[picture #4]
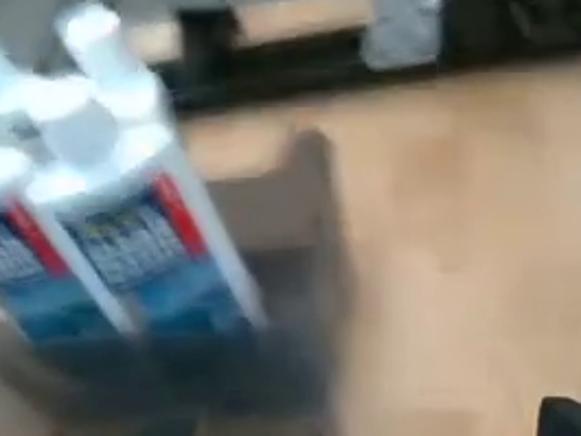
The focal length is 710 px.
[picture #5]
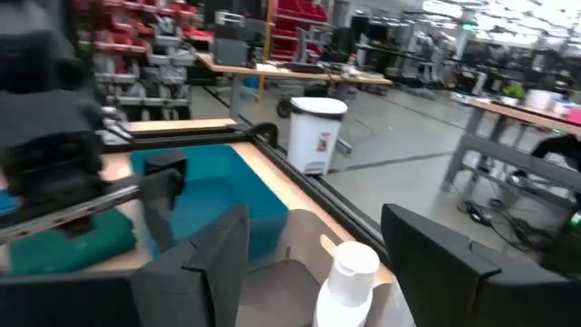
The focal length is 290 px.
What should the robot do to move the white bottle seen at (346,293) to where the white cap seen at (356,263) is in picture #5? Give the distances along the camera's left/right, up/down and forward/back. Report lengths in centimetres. right by 0.6; up by 1.9; back by 0.2
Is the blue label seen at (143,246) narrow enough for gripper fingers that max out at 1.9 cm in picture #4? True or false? false
